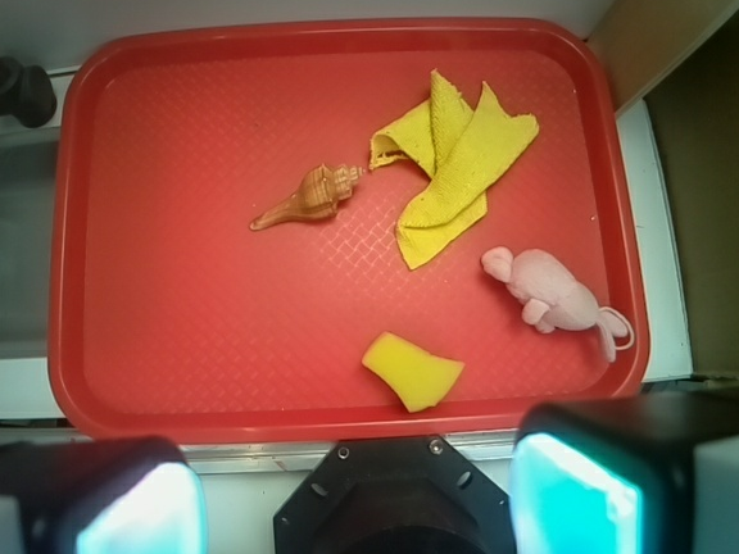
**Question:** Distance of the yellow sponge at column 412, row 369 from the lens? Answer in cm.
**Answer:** roughly 26.2 cm

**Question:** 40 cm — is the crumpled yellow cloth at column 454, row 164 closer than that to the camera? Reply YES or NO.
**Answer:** YES

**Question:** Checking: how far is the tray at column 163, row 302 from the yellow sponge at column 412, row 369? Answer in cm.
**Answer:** roughly 18.2 cm

